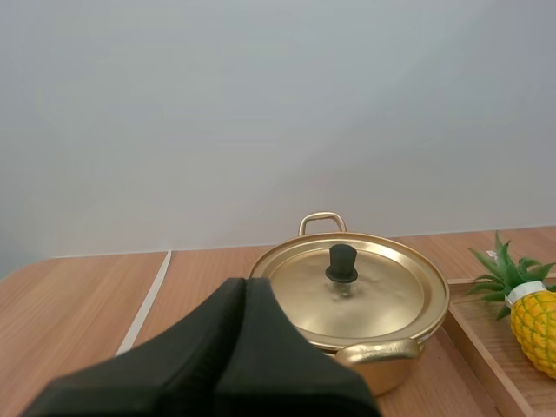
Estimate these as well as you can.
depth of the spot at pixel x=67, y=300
~15.9 inches
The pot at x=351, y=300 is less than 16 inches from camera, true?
yep
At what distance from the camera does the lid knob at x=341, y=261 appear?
~11.1 inches
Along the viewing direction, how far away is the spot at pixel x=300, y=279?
~11.7 inches
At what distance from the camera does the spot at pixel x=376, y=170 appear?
~18.6 inches
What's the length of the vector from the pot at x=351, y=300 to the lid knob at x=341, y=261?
~1.3 inches
